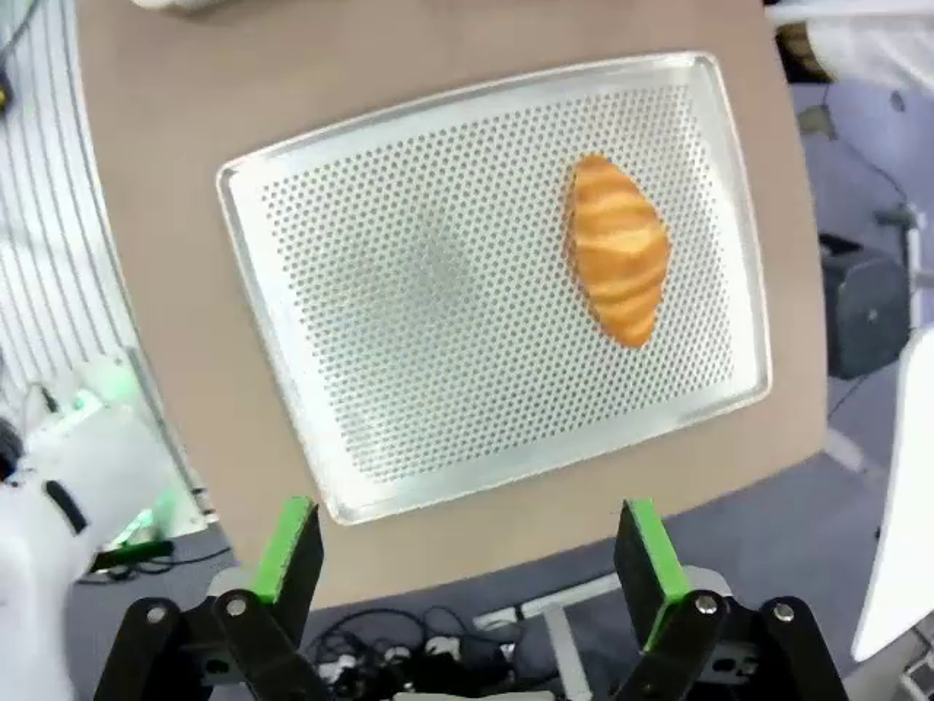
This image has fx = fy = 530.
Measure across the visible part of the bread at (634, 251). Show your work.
Physical size ≈ 7.1 cm
Endpoints: (572, 251), (669, 251)
Size in pixels = 669 − 572 = 97 px
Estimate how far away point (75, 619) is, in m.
1.44
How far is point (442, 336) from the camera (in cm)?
40.7
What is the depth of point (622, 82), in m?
0.36
